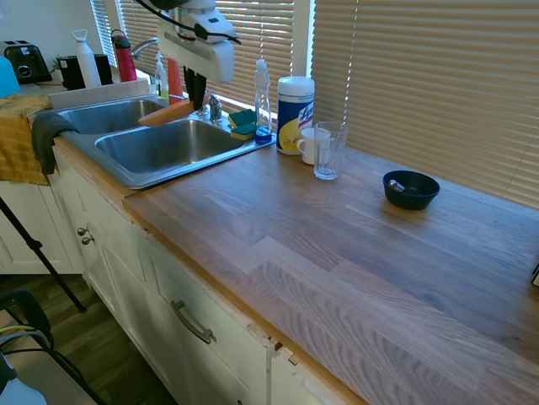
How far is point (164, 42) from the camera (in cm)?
69.4
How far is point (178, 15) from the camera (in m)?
0.59
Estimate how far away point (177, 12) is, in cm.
58.9
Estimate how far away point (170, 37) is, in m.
0.68
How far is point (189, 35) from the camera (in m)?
0.62
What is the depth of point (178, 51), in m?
0.68
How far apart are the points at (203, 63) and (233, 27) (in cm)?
9.0
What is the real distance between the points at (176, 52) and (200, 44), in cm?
9.3
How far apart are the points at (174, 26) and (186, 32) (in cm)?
2.9
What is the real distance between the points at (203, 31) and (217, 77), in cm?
8.2
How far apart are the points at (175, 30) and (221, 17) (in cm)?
10.8
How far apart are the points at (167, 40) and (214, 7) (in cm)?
14.6
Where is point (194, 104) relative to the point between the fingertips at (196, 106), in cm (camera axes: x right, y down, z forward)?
0.0, 0.0, -1.8
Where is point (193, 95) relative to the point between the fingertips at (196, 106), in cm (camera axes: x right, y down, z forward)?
-0.1, -1.6, -2.9
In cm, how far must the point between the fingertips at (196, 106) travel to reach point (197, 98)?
3.4
